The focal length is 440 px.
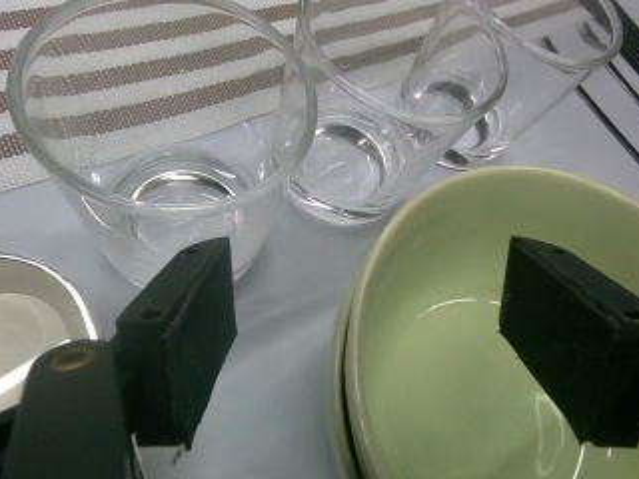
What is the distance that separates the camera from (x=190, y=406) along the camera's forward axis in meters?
0.07

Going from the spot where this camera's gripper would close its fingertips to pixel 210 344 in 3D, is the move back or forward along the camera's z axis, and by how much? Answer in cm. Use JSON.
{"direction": "back", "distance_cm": 3.0}

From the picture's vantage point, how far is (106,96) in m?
0.15

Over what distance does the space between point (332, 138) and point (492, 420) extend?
147 mm

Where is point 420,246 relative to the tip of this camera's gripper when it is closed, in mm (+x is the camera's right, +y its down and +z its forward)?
(21, -5, 24)

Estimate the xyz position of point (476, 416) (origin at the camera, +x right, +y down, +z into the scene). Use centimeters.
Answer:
(6.4, 7.2, 17.5)

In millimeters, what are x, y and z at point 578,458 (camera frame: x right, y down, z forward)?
(104, 88, 171)

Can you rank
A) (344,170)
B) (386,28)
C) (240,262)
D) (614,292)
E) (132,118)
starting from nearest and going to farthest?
1. (614,292)
2. (240,262)
3. (132,118)
4. (344,170)
5. (386,28)

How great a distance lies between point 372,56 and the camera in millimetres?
257

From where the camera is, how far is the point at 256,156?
0.673 feet

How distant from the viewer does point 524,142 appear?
10.23 inches

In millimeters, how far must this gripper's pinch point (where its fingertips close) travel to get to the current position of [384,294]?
28

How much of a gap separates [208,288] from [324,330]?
0.11m

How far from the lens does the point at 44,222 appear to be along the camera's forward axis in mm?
170

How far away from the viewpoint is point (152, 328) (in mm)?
65

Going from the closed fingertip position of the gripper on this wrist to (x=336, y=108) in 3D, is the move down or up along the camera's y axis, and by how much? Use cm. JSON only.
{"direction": "up", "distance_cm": 4.9}

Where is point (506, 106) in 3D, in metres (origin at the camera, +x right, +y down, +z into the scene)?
(0.083, -0.059, 0.191)

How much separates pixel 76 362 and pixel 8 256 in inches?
3.85

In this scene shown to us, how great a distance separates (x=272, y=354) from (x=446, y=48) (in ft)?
0.49

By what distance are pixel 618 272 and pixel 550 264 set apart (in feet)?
0.28

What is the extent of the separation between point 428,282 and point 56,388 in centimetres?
12.2

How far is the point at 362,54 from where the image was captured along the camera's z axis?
0.837 ft

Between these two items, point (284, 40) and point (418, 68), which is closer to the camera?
point (284, 40)

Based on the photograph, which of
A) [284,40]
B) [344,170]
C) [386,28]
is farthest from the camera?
[386,28]

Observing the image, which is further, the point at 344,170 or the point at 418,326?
the point at 344,170

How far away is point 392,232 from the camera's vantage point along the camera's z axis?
11.1 cm

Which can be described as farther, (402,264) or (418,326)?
(418,326)
